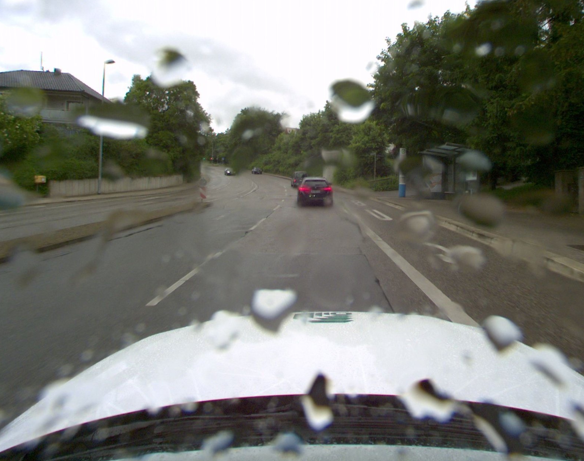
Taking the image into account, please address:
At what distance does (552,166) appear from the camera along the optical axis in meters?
16.8

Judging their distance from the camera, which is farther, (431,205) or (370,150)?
(370,150)

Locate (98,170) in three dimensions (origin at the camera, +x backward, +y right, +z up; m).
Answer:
(-28.53, -14.84, 4.75)

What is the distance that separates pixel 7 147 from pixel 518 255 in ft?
99.4

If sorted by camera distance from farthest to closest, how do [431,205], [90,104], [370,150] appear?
[90,104], [370,150], [431,205]

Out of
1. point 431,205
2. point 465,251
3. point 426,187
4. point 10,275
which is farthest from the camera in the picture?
point 426,187

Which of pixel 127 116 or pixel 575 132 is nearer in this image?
pixel 575 132

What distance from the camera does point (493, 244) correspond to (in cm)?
786

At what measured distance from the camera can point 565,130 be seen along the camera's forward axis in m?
13.9

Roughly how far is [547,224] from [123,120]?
54554mm

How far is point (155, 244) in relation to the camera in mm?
8703

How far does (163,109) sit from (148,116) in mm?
3766

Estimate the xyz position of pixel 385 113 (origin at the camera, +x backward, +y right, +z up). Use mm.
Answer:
(-23130, 6447, 7855)

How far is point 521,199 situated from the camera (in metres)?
17.6

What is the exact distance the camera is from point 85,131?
1229 inches

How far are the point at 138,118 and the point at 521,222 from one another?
39.4 meters

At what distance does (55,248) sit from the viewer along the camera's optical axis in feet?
26.6

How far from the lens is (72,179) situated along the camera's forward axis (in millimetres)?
26579

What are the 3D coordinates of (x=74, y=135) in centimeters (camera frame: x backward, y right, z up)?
(-2896, -1713, 754)

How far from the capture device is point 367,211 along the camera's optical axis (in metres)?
15.7

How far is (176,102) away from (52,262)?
41286 mm

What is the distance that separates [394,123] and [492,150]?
351 inches
